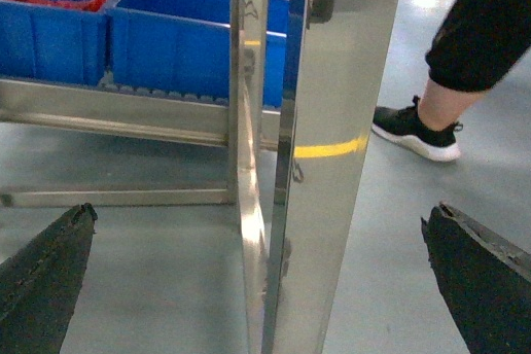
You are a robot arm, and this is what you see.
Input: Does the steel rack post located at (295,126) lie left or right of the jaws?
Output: right
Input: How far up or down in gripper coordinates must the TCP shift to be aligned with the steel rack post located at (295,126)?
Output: 2.5 centimeters down
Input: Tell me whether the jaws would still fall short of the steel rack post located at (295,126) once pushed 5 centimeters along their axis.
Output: yep
